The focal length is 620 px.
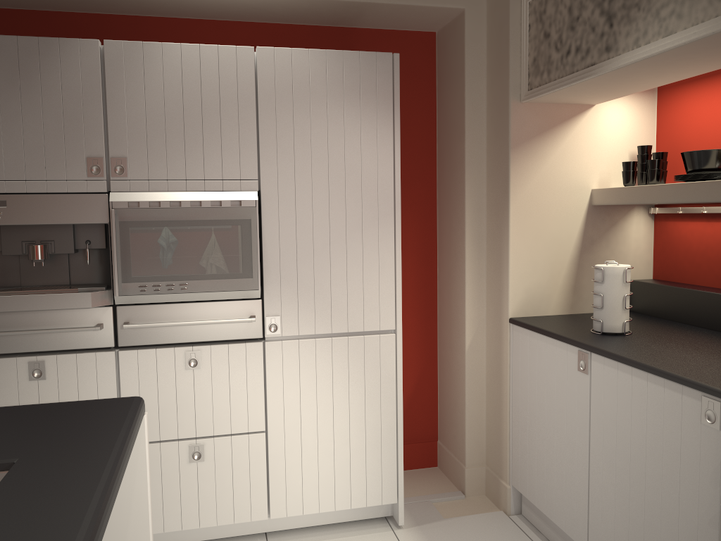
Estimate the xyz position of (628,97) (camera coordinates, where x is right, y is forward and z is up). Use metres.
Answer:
(1.37, 3.18, 0.86)

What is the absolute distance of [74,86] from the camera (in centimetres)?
255

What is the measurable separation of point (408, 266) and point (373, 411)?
3.43 feet

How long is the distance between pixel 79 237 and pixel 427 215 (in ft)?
6.25

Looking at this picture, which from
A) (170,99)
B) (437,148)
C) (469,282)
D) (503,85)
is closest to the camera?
(170,99)

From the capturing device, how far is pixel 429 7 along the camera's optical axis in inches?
126

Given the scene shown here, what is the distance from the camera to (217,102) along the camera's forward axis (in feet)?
8.81

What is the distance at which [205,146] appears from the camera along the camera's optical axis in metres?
2.69

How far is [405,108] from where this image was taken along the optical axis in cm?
364

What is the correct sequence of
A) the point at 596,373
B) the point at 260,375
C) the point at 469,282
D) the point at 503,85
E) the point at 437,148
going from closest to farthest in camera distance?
the point at 596,373 → the point at 260,375 → the point at 503,85 → the point at 469,282 → the point at 437,148

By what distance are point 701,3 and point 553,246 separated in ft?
4.62

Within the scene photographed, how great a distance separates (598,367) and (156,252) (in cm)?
186

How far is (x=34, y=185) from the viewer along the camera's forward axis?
2545mm

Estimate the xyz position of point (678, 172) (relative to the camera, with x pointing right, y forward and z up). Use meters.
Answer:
(1.57, 3.09, 0.47)

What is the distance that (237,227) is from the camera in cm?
273

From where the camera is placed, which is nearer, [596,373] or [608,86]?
[596,373]

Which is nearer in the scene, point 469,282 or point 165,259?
point 165,259

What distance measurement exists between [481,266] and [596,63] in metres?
1.23

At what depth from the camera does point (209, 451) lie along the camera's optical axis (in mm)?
2796

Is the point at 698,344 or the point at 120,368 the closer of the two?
the point at 698,344

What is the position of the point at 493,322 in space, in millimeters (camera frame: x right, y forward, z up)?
(702, 3300, -297)

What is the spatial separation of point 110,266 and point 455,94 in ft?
6.49

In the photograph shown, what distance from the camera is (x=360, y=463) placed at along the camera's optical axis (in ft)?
9.73
